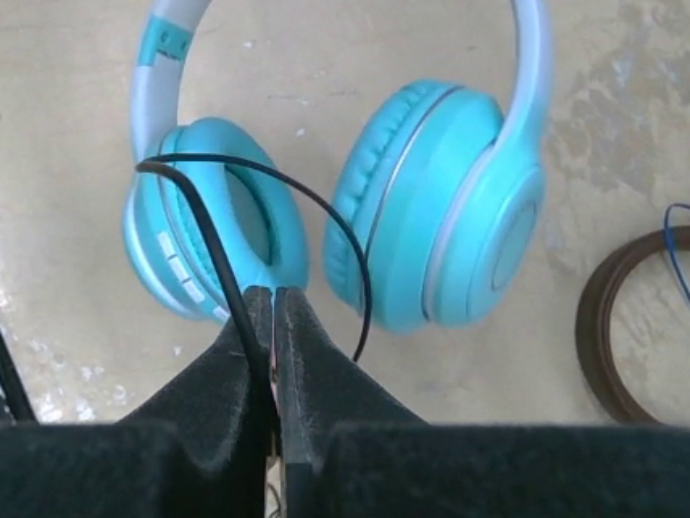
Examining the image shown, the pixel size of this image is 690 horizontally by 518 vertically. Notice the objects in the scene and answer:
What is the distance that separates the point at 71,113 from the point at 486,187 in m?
0.33

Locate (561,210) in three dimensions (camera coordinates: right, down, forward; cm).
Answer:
(14.7, -3.4, 49.3)

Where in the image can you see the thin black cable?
[303, 191]

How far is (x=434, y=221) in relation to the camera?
0.22m

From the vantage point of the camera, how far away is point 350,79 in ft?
1.58

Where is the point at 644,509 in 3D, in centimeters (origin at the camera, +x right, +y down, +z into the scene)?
(1.4, 1.1, 3.4)

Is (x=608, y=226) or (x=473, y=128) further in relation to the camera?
(x=608, y=226)

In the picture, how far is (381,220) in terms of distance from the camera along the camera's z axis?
8.58 inches

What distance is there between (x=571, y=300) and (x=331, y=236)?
0.982ft

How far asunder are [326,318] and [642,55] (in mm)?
297

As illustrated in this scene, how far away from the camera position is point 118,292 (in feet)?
1.45

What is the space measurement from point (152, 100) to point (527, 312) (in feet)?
0.97

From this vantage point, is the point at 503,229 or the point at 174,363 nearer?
the point at 503,229

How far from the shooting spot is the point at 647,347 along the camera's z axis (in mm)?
491

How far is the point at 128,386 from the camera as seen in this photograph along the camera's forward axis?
1.436ft

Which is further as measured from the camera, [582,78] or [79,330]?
[582,78]

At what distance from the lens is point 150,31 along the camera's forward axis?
29.5cm

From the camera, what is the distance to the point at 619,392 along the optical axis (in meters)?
0.45
